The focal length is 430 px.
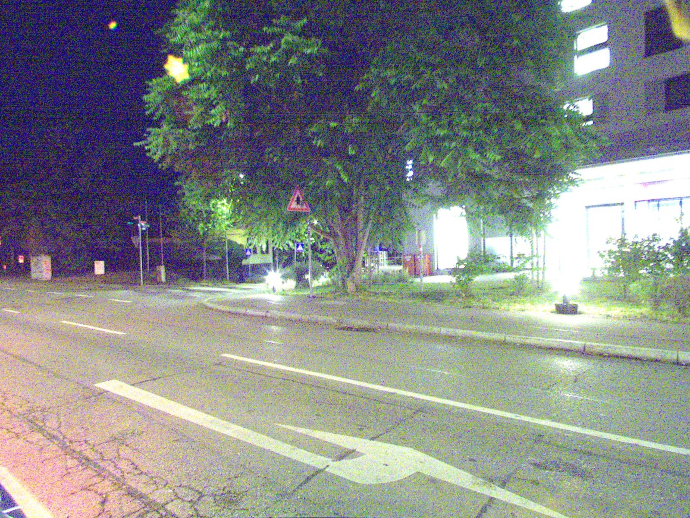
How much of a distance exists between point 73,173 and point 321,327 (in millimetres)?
31131

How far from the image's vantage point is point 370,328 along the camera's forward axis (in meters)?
8.61

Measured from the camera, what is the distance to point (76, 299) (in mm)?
15543

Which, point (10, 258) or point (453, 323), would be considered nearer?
point (453, 323)

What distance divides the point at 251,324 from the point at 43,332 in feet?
13.6

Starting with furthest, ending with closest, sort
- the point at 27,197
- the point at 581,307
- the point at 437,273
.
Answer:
the point at 27,197 → the point at 437,273 → the point at 581,307

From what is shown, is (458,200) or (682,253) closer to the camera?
(682,253)

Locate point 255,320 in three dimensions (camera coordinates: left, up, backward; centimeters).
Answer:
(206, -138, -982)

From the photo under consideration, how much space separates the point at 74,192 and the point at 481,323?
32.6m

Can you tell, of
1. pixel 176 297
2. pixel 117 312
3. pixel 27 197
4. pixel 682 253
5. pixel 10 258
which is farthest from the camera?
pixel 10 258

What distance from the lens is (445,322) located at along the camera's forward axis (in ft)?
27.4

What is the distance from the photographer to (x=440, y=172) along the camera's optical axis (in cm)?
1371

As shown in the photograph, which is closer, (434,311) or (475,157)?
(475,157)

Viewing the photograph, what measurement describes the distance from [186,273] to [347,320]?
31871mm

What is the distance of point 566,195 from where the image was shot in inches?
478

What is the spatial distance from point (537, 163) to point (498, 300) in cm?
414

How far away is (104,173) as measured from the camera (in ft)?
93.1

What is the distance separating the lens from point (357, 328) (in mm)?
8661

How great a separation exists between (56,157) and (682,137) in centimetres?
3394

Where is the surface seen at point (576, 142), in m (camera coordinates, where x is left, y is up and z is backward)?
(-4.39, 2.15, -8.48)

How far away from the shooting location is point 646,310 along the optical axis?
8878 millimetres

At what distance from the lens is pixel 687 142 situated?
14.7 meters

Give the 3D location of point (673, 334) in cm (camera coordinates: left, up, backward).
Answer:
(-487, -110, -674)
